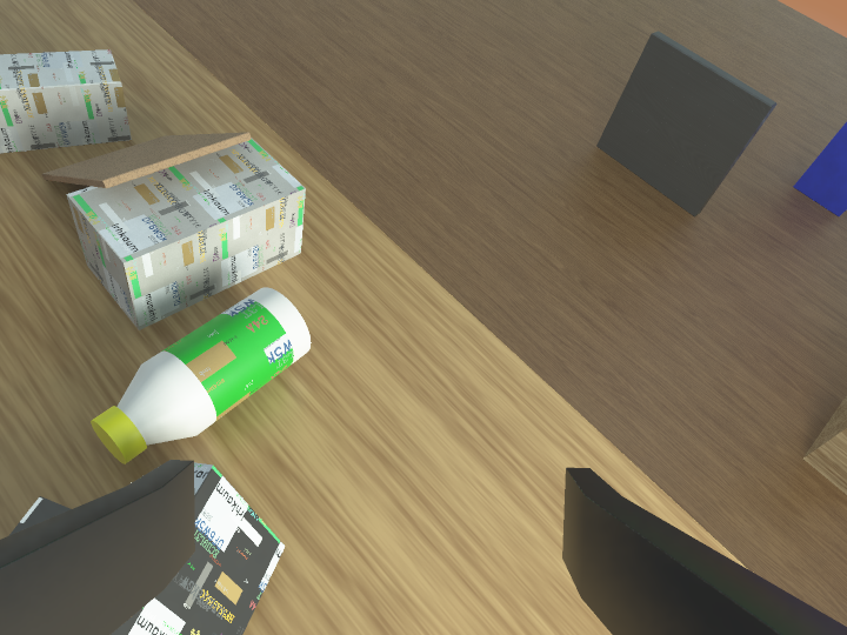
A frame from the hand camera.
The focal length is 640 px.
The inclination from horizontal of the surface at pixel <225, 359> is 27 deg.
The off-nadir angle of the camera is 41 deg.
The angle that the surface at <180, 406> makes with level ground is 50 deg.
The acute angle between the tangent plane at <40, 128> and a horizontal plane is 90 deg.
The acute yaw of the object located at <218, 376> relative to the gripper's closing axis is 51 deg.
